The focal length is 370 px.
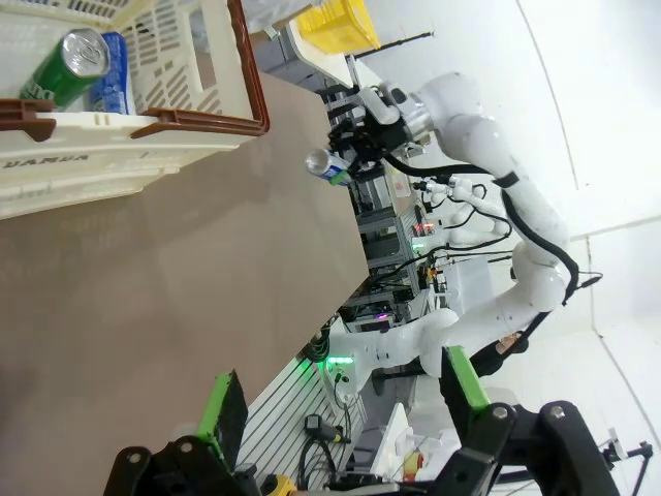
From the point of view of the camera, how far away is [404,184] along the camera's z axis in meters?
2.86

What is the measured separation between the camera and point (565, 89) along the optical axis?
10.818ft

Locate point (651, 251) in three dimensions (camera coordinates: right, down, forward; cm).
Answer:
(363.4, -2.9, 317.5)

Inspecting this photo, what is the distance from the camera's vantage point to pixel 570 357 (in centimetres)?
332.7

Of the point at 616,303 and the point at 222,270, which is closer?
the point at 222,270

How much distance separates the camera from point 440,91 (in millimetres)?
661

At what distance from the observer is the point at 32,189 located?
218 mm

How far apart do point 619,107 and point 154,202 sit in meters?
4.55

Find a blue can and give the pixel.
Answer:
(108,79)

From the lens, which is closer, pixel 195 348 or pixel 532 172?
pixel 195 348

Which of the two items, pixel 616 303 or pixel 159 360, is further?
pixel 616 303

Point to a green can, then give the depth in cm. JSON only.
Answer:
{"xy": [64, 68], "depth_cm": 21.2}

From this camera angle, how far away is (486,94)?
12.163 feet

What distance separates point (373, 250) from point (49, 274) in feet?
9.32

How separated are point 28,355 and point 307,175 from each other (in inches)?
29.29

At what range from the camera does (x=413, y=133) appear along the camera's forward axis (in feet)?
2.19

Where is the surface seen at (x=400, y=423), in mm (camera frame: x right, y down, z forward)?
(251, 634, 1296)

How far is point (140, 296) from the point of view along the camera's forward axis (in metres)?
0.40

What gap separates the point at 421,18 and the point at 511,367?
4122mm
